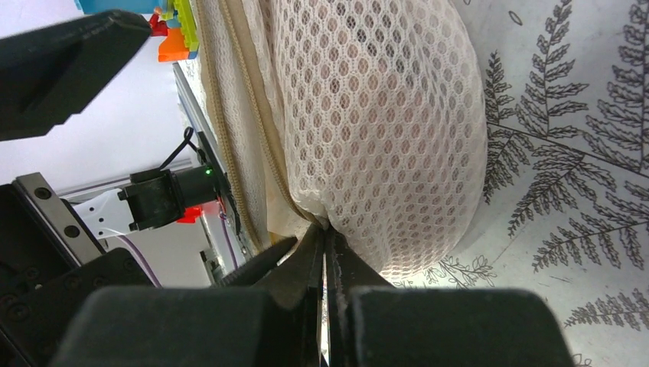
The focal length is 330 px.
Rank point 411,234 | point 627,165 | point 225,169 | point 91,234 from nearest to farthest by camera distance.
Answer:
1. point 627,165
2. point 411,234
3. point 91,234
4. point 225,169

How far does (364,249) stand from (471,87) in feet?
0.212

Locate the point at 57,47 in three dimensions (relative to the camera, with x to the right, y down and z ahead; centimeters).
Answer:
(-8.1, -4.2, 9.8)

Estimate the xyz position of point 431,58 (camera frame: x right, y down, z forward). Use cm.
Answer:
(3.1, -3.8, 9.7)

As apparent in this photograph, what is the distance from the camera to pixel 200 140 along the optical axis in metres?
0.586

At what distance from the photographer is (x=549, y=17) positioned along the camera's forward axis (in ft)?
0.267

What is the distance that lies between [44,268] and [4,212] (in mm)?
28

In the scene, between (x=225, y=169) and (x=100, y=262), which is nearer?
(x=100, y=262)

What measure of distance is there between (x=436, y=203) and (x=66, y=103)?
0.139 m

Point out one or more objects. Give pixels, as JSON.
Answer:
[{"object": "bulging mesh", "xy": [383, 115]}]

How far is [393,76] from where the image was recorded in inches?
3.71

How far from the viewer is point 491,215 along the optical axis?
4.46 inches

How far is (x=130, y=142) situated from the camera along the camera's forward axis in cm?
78.1

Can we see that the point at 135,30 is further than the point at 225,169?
No

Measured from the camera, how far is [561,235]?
3.72 inches

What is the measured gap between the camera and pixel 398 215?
11.6 cm

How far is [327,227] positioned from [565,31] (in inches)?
3.57

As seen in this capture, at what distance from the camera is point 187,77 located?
0.584 m
